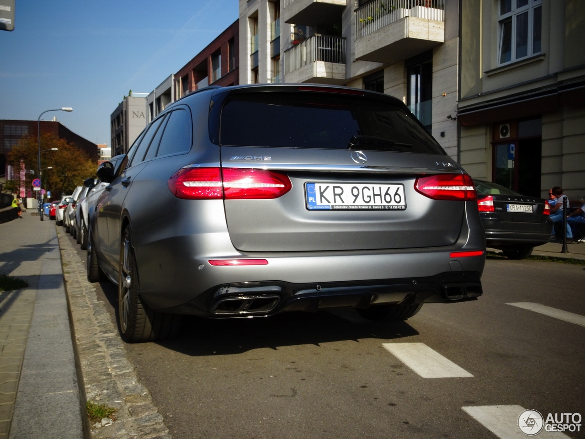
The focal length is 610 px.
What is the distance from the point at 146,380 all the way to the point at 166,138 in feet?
6.09

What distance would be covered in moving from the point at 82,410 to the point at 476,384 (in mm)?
2125

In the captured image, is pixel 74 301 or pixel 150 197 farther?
pixel 74 301

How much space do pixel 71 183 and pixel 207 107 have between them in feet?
245

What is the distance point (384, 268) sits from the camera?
11.8ft

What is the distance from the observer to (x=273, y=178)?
11.4 feet

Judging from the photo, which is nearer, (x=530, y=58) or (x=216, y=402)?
(x=216, y=402)

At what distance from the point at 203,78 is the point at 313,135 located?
4820 cm

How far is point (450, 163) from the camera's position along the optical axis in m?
4.00

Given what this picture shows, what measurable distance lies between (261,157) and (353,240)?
724 millimetres

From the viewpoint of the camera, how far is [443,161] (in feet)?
13.1

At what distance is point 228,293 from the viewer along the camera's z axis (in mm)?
3354

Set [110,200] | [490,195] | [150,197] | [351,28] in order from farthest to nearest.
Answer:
[351,28]
[490,195]
[110,200]
[150,197]

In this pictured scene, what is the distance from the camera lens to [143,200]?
410 centimetres

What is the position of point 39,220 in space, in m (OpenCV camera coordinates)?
(-15.51, 0.07, 37.50)

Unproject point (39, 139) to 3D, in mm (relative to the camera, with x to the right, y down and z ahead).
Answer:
(-29368, -9276, 71000)

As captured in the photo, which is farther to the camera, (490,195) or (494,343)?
(490,195)

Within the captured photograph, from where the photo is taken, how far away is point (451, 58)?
65.4 feet

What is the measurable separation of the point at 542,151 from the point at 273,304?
15.1 meters

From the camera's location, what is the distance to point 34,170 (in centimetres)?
7006

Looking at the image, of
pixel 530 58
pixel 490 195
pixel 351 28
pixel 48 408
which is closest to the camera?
pixel 48 408

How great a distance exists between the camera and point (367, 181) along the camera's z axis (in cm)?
366

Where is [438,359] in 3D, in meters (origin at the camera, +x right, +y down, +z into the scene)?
(0.95, 0.91, 3.96)
